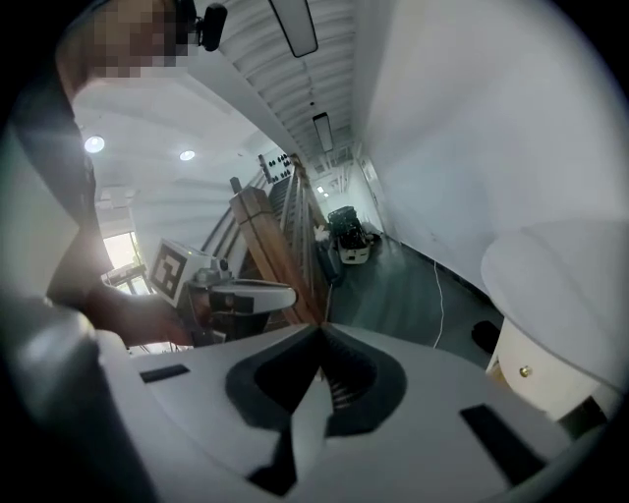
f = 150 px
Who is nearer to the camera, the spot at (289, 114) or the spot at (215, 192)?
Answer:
The spot at (289, 114) sits closer.
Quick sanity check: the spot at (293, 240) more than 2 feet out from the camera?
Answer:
Yep.
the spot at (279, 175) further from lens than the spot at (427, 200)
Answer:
Yep.
